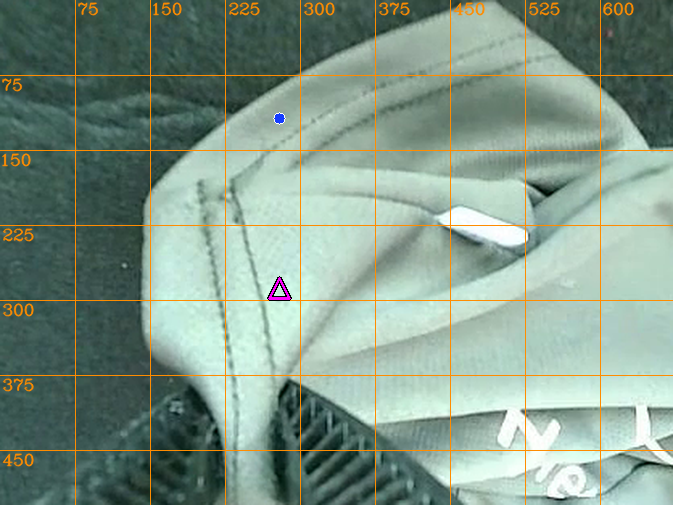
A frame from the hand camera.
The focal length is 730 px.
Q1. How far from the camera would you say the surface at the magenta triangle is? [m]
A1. 0.131 m

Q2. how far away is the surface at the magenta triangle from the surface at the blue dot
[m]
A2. 0.042 m

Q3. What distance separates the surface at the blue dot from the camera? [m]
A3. 0.154 m

